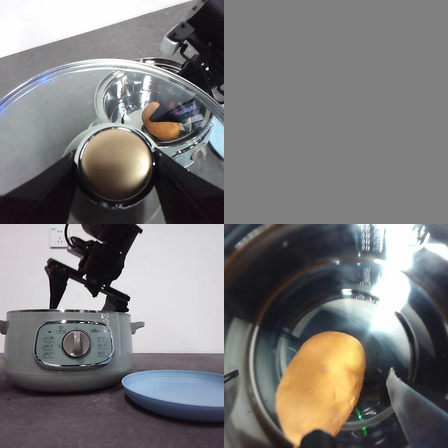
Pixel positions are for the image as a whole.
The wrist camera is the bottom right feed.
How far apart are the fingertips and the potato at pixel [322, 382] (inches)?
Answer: 0.3 in
